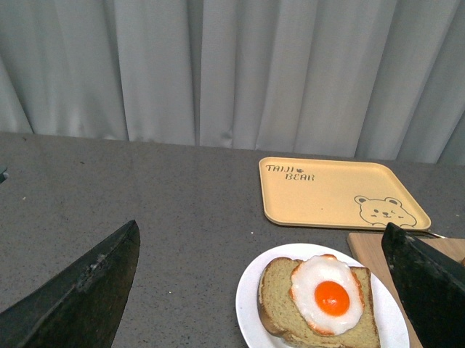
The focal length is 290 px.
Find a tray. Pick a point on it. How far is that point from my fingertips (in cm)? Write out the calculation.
Where the fingertips would meet: pixel (261, 230), depth ≈ 10.2 cm
Tray: pixel (306, 192), depth ≈ 60.4 cm
Ahead = object depth - fingertip depth = 60.4 - 10.2 = 50.2 cm
Right of the fingertips ≈ 14.4 cm
Down from the fingertips ≈ 1.1 cm
Total distance = √(ahead² + right² + down²) = √(50.2² + 14.4² + 1.1²) = 52.2 cm
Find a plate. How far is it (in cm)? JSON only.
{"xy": [251, 320], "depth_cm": 33.6}
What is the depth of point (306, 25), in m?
0.571
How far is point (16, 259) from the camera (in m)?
0.419
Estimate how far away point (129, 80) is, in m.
0.660
